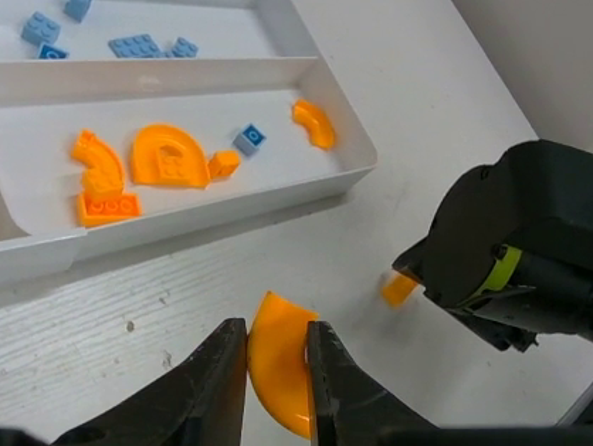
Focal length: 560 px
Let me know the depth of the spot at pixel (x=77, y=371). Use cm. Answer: 26.9 cm
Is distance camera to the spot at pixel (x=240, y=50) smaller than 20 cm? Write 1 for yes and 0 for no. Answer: 0
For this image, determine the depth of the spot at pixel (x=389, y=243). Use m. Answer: 0.439 m
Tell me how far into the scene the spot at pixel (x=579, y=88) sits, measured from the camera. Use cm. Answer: 67.1 cm
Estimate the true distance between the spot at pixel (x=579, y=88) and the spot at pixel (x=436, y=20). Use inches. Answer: 7.5 in
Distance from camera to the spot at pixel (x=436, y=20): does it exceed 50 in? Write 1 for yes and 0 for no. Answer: 0
